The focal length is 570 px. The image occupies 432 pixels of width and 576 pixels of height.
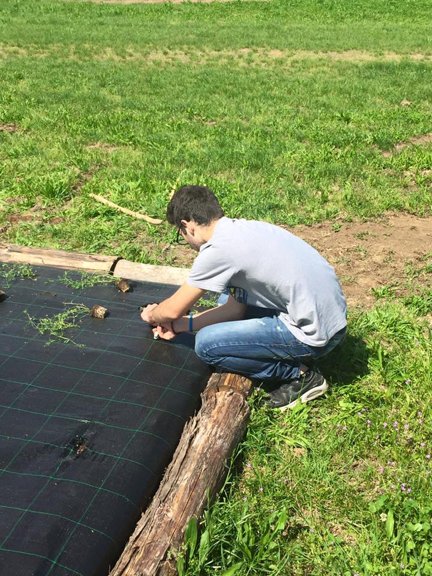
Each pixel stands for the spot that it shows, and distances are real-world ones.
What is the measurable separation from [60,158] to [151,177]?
140cm

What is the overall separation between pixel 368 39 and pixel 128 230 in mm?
13260

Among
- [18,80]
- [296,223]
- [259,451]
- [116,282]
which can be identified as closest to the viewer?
[259,451]

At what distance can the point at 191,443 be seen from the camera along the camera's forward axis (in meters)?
2.90

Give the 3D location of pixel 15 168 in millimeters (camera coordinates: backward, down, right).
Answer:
(-7062, -1490, -2498)

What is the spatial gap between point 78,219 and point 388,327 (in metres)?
3.39

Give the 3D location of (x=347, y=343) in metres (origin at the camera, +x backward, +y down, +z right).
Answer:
(-3.97, 0.39, 0.92)

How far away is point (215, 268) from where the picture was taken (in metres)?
2.96

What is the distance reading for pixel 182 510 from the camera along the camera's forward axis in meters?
2.54

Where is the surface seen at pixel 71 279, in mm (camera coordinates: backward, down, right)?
(-4387, -67, -1120)

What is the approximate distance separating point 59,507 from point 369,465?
1.60 meters

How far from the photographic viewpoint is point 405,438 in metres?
3.13

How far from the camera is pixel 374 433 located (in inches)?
124

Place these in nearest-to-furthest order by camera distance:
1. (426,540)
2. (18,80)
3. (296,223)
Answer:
(426,540), (296,223), (18,80)

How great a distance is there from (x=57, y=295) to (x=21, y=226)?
1938mm

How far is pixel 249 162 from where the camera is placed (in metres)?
7.14

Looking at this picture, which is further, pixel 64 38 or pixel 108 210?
pixel 64 38

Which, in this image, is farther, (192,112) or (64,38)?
(64,38)

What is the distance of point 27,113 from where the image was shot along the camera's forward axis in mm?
9117

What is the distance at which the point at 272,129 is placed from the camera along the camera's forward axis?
28.2 ft

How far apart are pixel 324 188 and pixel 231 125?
9.43 ft

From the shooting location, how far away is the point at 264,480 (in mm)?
2918

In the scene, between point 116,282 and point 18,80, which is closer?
point 116,282
